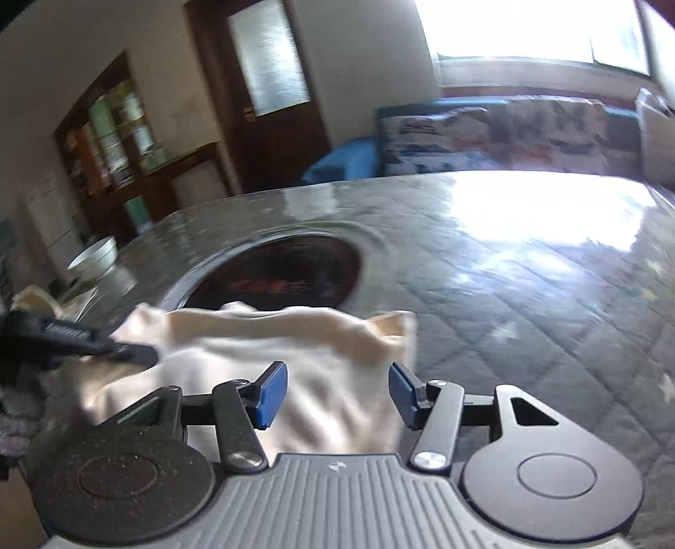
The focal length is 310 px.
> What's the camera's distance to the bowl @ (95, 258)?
approximately 0.53 meters
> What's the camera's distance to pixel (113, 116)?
approximately 2.32 meters
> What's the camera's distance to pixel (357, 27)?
approximately 1.39 meters
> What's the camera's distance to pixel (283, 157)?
approximately 2.30 meters
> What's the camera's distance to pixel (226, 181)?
approximately 2.36 meters
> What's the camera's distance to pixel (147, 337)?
approximately 0.27 meters
